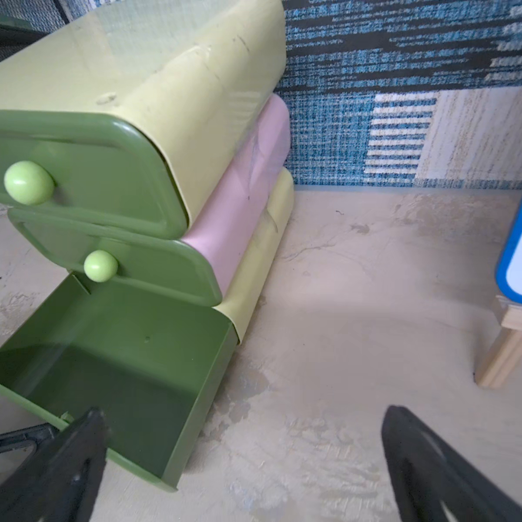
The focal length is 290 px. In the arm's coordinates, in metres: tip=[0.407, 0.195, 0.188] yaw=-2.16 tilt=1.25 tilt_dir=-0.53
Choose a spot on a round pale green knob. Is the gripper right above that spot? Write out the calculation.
Round pale green knob: pixel (28, 182)
Where the gripper would land: (282, 508)
Offset right in the picture ~ -0.127 m
Offset up in the picture ~ 0.118 m
Picture right, in the arm's axes = (cos(yaw), sin(yaw)) = (cos(-2.16), sin(-2.16)) = (-0.556, -0.831)
Picture up, in the arm's axes = (-sin(yaw), cos(yaw)) = (0.831, -0.556)
Move = offset right * picture right + offset up * picture up = -0.127 * (-0.556, -0.831) + 0.118 * (0.831, -0.556) = (0.169, 0.040) m
Goal = tip + move = (0.407, 0.195) + (0.169, 0.040) = (0.576, 0.235) m
Distance to move = sqrt(0.169**2 + 0.040**2) = 0.174 m
Lined up (within 0.02 m)? 0.174 >= 0.02, so no
